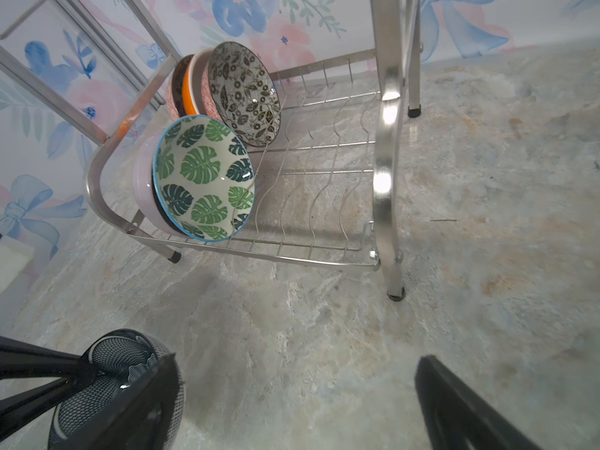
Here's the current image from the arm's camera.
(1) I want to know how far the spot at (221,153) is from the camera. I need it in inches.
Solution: 11.9 inches
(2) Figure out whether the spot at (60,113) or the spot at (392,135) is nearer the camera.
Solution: the spot at (392,135)
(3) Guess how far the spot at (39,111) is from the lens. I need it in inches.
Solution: 20.6 inches
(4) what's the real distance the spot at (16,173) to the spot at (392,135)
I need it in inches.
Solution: 28.5 inches
